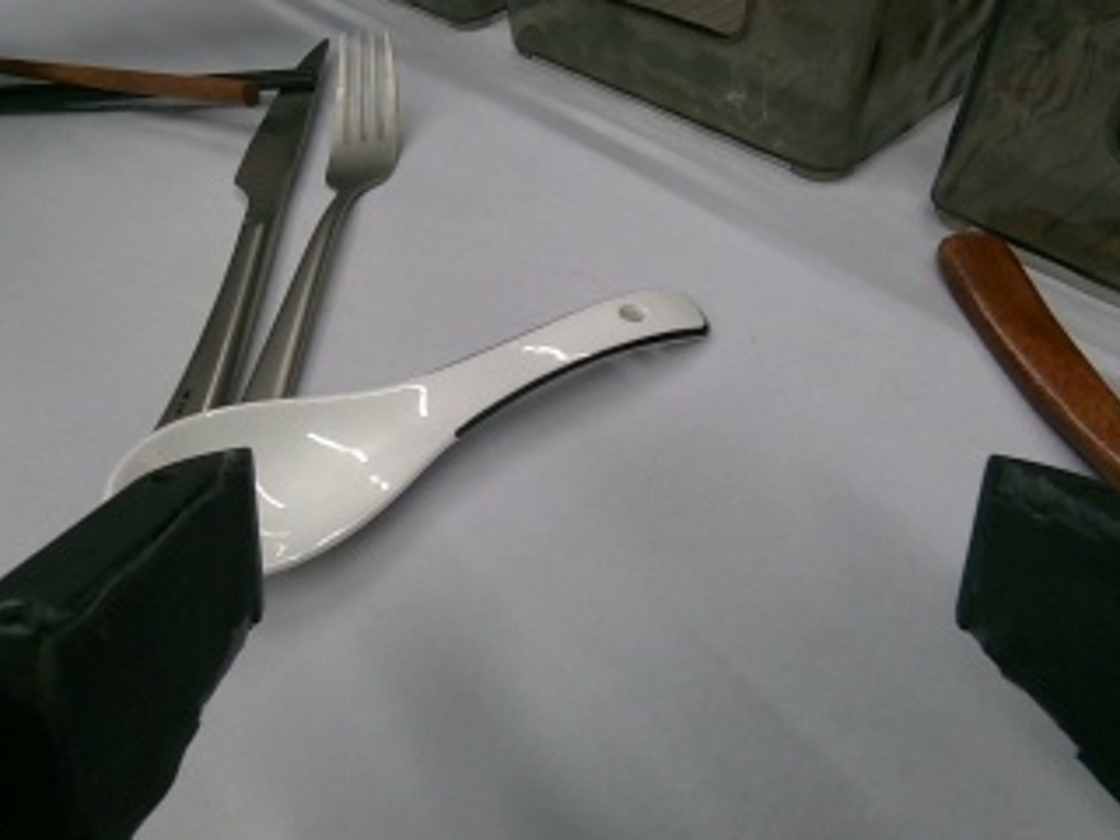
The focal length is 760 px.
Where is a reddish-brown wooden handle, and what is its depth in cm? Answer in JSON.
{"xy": [1055, 376], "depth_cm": 15.6}
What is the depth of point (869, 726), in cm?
12.2
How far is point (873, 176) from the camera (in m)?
0.214
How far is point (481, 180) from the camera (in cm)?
23.8
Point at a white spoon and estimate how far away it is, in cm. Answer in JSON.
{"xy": [344, 446], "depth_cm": 15.9}
